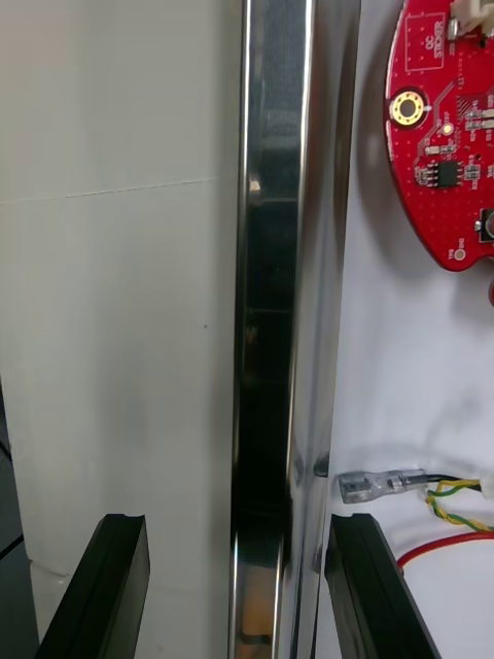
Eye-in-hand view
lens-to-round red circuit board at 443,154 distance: 8 cm
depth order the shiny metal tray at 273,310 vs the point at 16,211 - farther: The point at 16,211
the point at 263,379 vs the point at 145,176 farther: The point at 145,176
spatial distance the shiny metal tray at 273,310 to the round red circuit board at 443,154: 5 cm
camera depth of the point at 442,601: 12 cm
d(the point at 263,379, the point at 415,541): 8 cm
